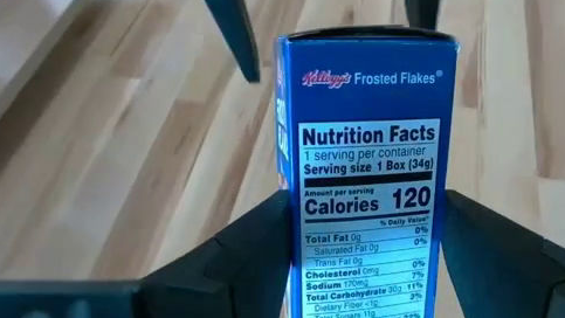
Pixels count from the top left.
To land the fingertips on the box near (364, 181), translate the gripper 0.1in to the left, 0.5in up and 0.4in back.
